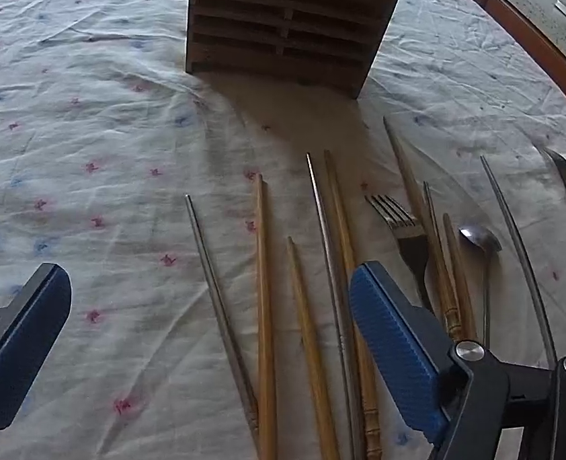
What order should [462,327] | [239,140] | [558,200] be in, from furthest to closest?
1. [558,200]
2. [239,140]
3. [462,327]

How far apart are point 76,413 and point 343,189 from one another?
0.648 feet

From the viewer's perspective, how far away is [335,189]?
0.841 feet

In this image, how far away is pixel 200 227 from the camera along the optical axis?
0.726ft

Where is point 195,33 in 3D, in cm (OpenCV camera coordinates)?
(-5.9, -13.9, 26.6)

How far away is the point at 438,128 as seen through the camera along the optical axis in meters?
0.327

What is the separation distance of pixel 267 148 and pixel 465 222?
14.8cm

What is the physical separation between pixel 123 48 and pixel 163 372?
0.248 metres

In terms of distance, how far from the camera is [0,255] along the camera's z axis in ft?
0.589

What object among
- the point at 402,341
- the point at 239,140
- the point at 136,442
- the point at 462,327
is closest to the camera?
the point at 402,341

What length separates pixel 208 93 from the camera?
0.926 ft

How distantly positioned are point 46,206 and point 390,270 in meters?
0.198

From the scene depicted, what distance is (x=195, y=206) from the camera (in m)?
0.228

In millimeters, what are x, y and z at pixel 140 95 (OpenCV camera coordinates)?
(-98, -93, 265)

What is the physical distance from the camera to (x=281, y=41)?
27.6 cm

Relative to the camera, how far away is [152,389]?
0.170 meters

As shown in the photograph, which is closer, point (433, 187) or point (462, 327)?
point (462, 327)

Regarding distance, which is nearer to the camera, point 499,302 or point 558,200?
point 499,302

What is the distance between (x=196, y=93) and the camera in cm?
27.9

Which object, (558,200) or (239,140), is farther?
(558,200)

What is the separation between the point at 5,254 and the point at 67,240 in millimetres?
35

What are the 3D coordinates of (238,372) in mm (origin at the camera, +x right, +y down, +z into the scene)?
(-18, 67, 185)

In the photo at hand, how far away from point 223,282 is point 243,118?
4.85 inches
